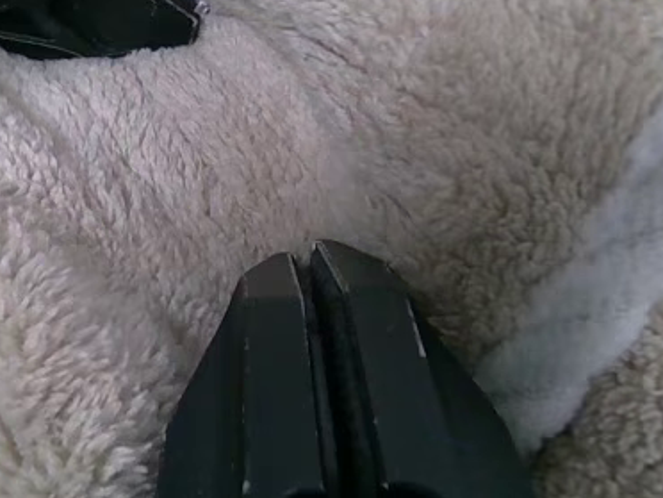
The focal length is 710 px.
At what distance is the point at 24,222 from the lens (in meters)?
0.085

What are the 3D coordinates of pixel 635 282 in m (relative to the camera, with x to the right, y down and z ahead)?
(0.031, 0.003, 0.077)

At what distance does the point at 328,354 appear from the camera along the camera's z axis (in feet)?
0.231

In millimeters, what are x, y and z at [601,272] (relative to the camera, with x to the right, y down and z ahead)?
(28, 2, 78)

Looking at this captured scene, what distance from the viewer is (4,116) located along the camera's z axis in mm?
95

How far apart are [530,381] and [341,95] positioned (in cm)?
4.6

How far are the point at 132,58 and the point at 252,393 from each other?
65 mm

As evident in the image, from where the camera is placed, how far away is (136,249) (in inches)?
3.56

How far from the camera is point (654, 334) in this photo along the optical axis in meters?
0.076

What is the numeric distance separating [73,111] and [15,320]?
38 mm

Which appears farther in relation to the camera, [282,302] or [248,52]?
[248,52]

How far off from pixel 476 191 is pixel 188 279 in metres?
0.037

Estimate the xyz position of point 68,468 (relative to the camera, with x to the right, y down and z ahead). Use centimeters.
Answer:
(-2.6, 2.2, 6.6)

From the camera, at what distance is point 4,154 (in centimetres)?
9.1

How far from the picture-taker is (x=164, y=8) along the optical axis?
0.103 metres

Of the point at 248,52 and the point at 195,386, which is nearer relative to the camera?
the point at 195,386

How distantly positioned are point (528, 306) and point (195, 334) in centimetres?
3.8

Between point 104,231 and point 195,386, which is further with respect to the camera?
point 104,231

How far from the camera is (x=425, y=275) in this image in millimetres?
86

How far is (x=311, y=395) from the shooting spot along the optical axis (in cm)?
6.3

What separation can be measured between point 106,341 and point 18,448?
0.57 inches
